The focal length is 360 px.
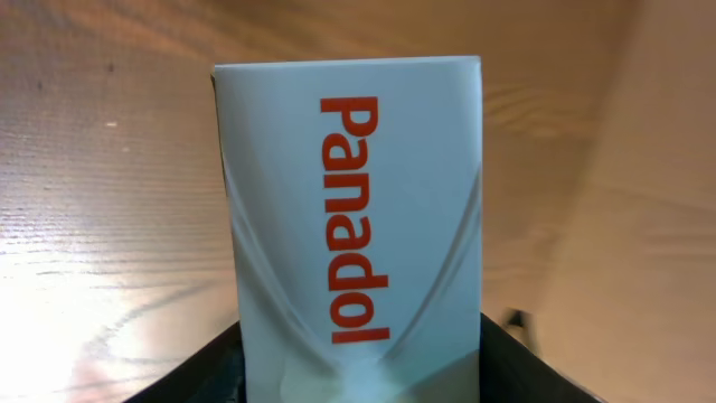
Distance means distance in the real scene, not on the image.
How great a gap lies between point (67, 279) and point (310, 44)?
0.247m

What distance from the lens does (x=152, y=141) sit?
0.250m

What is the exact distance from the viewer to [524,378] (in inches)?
2.38

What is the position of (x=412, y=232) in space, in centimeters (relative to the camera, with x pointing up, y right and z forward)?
(-0.6, 1.0, 6.9)

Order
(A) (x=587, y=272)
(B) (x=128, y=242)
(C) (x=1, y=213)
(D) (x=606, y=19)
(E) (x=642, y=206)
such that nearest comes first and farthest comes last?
(C) (x=1, y=213)
(B) (x=128, y=242)
(D) (x=606, y=19)
(E) (x=642, y=206)
(A) (x=587, y=272)

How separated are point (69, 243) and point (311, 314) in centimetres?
25.2

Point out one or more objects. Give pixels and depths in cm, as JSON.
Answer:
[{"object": "white cardboard Panadol box", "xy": [358, 224], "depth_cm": 6.8}]

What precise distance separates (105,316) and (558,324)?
89.4cm

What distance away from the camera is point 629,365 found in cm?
78.0

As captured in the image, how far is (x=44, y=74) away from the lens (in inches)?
8.15

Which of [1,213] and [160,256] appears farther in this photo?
[160,256]

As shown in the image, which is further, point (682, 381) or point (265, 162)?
point (682, 381)

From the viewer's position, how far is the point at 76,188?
0.233 meters

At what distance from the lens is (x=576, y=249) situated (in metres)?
0.776

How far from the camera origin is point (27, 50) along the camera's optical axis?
0.200 meters

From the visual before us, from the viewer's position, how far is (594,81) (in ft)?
2.039

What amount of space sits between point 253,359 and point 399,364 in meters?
0.029

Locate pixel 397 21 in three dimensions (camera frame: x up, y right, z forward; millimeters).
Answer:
(170, 35, 341)
